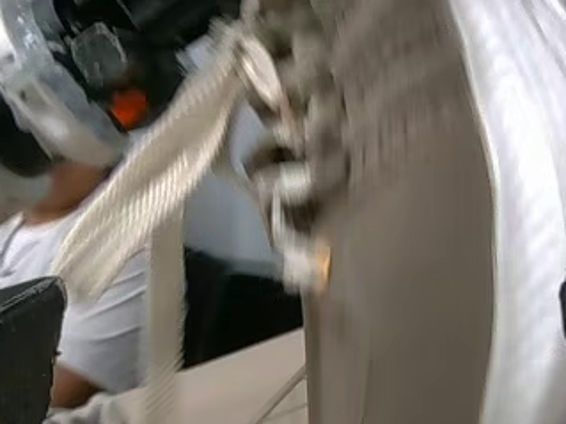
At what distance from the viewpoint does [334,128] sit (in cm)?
15.1

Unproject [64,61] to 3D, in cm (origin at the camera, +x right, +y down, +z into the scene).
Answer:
(-6.8, -4.6, 21.3)

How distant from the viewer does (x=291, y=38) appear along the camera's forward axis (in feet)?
0.53

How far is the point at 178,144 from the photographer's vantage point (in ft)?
0.57

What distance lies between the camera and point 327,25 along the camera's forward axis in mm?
147

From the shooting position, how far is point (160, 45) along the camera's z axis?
21.2cm

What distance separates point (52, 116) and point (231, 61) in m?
0.07

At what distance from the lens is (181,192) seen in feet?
0.57

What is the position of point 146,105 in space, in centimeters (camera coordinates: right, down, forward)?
(-4.4, -3.4, 22.2)

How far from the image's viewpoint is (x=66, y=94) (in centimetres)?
21.4

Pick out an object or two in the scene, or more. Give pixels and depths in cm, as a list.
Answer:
- shoe (401, 146): 13.3 cm

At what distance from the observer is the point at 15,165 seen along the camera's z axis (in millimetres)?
236
